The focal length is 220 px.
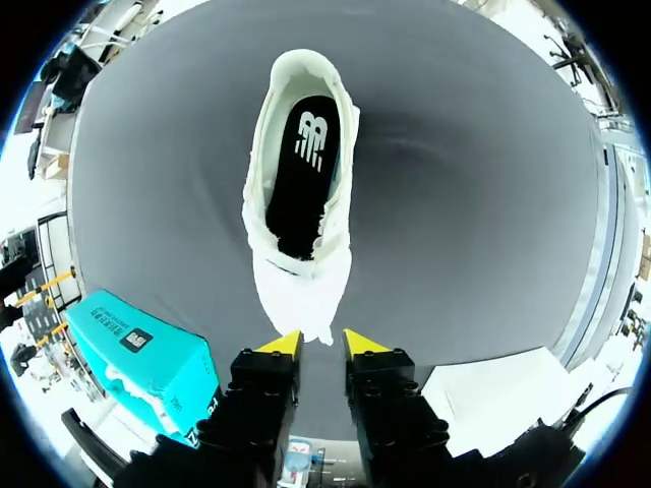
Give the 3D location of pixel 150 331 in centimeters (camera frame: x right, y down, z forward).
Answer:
(-32.2, 15.3, 27.8)

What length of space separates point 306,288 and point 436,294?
0.196m

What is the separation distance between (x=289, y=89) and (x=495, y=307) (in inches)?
15.90

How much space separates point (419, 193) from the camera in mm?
230

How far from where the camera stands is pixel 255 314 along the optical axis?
289mm

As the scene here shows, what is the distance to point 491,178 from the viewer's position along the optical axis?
21.3 cm

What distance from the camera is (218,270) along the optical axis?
0.277 m

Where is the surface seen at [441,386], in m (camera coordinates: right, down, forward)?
(0.183, 0.213, 0.245)

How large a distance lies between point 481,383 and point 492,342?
0.279ft

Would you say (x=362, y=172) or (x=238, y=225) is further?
(x=238, y=225)

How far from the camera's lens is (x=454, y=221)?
9.20 inches

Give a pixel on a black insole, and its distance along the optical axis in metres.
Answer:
[305,172], 0.199 metres

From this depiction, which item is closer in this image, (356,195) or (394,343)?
(356,195)

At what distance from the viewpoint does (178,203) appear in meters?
0.256

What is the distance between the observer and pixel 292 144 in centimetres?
19.3

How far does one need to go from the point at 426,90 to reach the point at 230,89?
0.840 feet

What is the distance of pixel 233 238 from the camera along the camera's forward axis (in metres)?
0.262

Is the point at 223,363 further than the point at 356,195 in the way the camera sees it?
Yes
